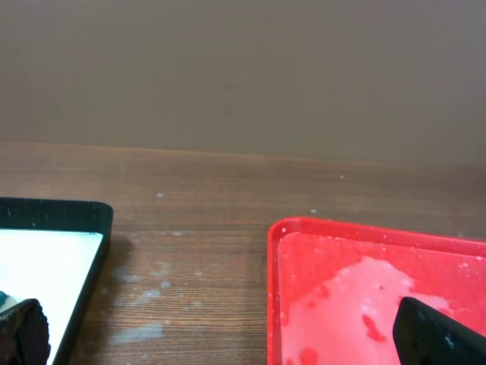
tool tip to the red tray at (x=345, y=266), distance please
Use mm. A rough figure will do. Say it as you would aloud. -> three hundred eleven millimetres
